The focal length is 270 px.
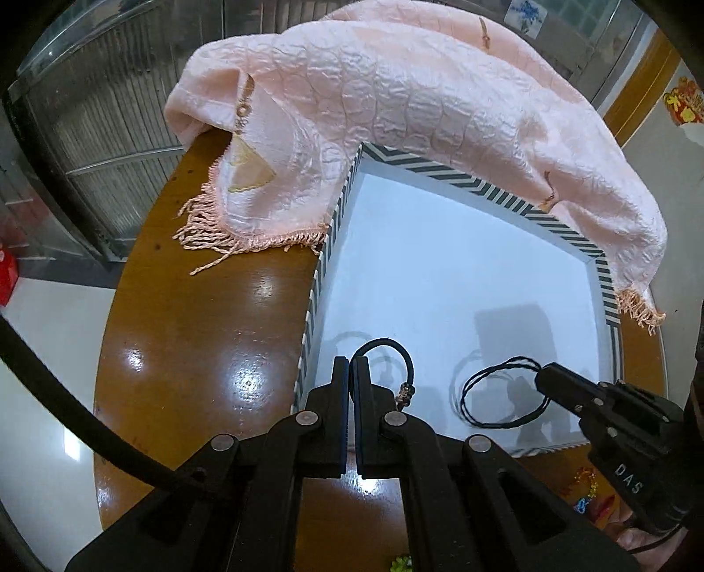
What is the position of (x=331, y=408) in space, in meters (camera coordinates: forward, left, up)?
(0.086, 0.007, -0.038)

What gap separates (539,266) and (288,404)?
0.273 metres

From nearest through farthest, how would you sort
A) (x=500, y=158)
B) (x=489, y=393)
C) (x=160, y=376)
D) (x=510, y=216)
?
(x=160, y=376), (x=489, y=393), (x=500, y=158), (x=510, y=216)

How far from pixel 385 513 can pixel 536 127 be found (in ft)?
1.297

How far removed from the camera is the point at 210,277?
0.185 m

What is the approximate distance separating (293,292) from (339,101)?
166 millimetres

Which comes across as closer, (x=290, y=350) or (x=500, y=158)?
(x=290, y=350)

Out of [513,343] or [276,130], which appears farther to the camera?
[513,343]

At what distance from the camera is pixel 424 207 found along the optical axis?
232 mm

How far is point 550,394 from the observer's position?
0.127 m

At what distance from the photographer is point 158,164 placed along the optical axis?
555 mm

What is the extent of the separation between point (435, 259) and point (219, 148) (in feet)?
0.838

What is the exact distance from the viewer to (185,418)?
14.4 centimetres

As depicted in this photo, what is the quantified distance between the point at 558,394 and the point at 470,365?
74mm

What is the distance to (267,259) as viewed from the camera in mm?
199

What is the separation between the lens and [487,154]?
0.705 feet

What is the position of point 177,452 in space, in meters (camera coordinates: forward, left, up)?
(0.133, 0.119, -0.107)

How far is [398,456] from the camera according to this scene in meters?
0.067

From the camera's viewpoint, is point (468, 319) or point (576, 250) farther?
point (576, 250)

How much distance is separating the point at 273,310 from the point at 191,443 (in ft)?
0.372

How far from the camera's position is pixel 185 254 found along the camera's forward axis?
188 millimetres

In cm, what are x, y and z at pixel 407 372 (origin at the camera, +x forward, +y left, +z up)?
(17.6, -3.7, -5.2)

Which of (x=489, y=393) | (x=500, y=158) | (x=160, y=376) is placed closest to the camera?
(x=160, y=376)
